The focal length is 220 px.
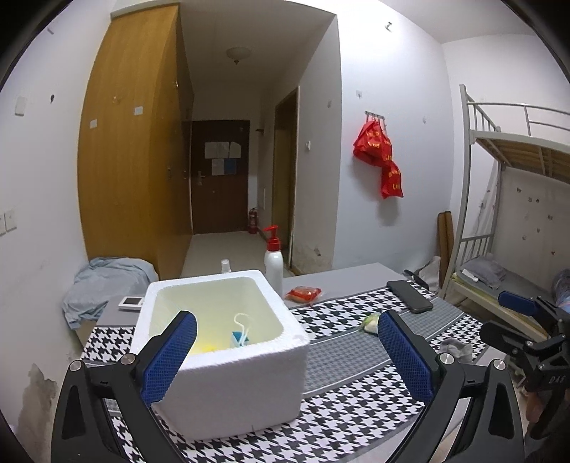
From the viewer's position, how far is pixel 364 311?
0.503m

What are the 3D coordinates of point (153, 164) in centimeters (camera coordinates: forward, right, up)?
(121.5, -90.8, 57.1)

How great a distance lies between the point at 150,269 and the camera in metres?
1.234

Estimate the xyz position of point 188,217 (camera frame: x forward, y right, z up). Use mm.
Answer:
(3298, -1589, 501)

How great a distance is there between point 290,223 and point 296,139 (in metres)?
0.980

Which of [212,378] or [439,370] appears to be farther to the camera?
[212,378]

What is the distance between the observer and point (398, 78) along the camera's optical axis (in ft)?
4.318

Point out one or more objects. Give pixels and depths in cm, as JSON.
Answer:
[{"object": "foam box", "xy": [228, 360], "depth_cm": 16.3}]

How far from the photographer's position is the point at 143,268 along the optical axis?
118.0cm

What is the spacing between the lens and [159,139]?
1.298m

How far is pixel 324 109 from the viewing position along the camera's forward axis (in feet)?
4.943

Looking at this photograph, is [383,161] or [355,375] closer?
[355,375]

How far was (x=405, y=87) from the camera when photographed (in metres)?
1.363

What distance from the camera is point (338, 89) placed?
1.265m

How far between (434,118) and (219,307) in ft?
8.150

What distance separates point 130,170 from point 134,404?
1494 mm

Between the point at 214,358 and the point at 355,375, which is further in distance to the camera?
the point at 355,375

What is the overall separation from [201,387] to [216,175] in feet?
12.701
